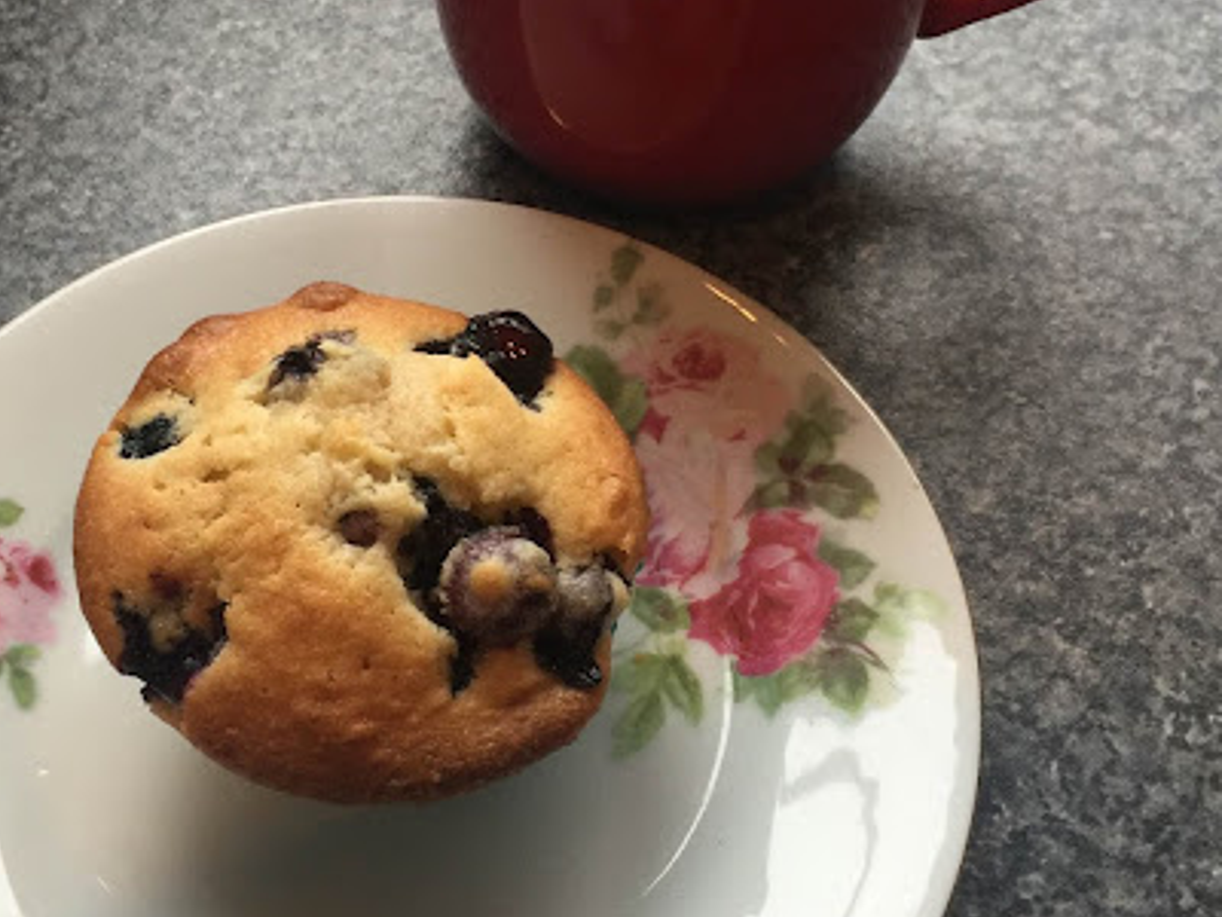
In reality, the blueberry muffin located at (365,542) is 0.073 m wide.
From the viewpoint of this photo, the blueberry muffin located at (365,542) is 0.364 m away.
